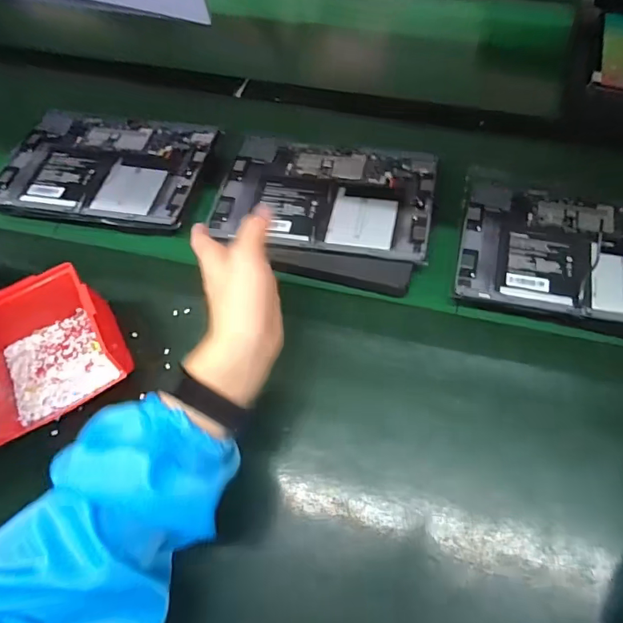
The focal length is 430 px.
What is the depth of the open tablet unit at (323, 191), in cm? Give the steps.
Opposite edges: (219, 188), (431, 216)
True size ~ 25.5 cm
Apparent size = sqrt((431 - 219)**2 + (216 - 188)**2) = 214 px
Depth = focal length * true size / apparent size = 430 * 25.5 / 214 = 51.2 cm
